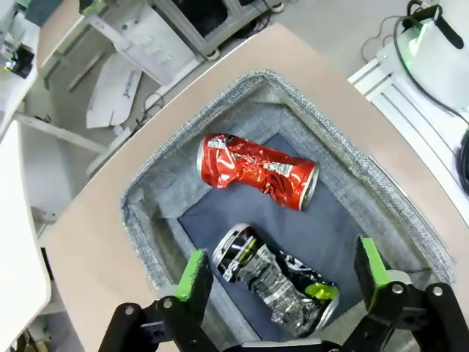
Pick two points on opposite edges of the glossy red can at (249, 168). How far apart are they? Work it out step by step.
Real span ≈ 12.0 cm
Edges: (198, 154), (314, 186)
Apparent span = √((314 - 198)² + (186 - 154)²) = 120 px
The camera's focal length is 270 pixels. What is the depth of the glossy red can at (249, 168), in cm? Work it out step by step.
Distance = focal length · real span / apparent span = 270 · 12.0 / 120 = 27.0 cm
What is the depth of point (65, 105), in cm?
188.0
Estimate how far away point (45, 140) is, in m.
1.673
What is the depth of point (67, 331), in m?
1.469
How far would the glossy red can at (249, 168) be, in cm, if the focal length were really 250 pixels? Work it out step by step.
Distance = focal length · real span / apparent span = 250 · 12.0 / 120 = 25.0 cm
